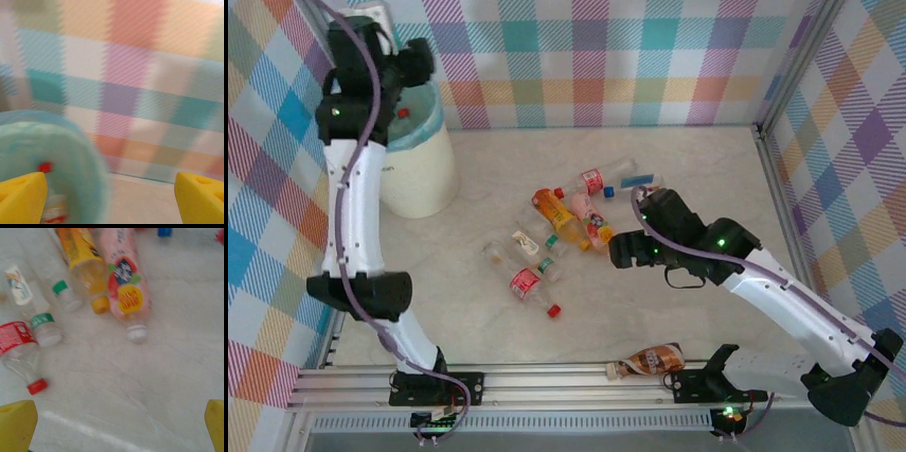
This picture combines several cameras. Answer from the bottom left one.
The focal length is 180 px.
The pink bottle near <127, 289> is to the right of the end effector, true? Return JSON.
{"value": true}
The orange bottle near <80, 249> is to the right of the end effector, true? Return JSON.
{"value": false}
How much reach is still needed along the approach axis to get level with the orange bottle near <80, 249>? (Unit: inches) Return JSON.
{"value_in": 11}
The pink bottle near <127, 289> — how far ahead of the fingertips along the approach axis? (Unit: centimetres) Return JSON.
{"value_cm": 21}
